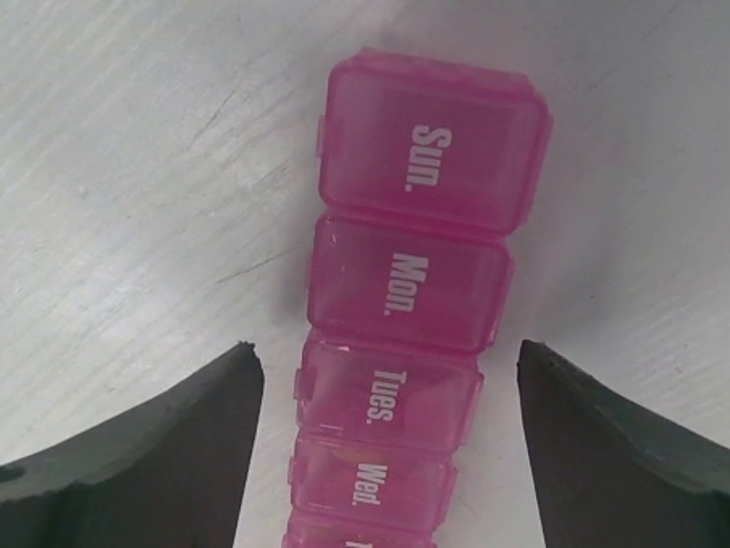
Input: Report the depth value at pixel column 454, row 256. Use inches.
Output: Depth: 4.7 in.
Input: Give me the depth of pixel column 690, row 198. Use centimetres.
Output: 13.1 cm.
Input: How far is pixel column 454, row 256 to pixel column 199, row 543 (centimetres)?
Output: Approximately 6.7 cm.
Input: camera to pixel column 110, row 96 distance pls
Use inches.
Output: Looks like 5.4 in.
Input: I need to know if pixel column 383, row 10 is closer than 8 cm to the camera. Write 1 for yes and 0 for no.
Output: 0
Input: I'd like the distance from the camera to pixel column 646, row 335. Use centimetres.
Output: Somewhere near 15.0 cm.
